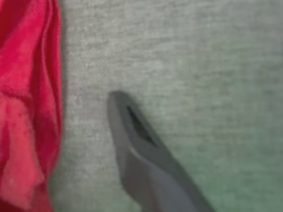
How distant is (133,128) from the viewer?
9.1 cm

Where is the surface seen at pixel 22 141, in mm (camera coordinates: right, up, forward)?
(-35, -11, 95)

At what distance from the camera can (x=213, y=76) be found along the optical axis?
10.1cm

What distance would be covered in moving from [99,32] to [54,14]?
1.5cm

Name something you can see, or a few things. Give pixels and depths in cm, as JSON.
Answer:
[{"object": "bunched red hem", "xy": [14, 145], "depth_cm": 9.6}]

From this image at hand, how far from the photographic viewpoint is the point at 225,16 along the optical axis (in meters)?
0.100

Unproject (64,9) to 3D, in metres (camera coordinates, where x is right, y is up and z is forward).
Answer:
(-0.024, 0.031, 0.102)

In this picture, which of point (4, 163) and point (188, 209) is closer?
point (188, 209)

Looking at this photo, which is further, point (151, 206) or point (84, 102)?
point (84, 102)

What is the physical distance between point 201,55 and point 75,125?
0.042m

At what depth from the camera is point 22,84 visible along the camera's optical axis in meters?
0.098

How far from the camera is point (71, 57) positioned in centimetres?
10.3

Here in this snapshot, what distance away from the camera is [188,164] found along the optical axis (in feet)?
0.335

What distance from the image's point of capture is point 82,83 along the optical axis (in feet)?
0.337

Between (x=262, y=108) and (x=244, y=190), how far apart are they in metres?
0.023

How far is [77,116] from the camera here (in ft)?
0.338
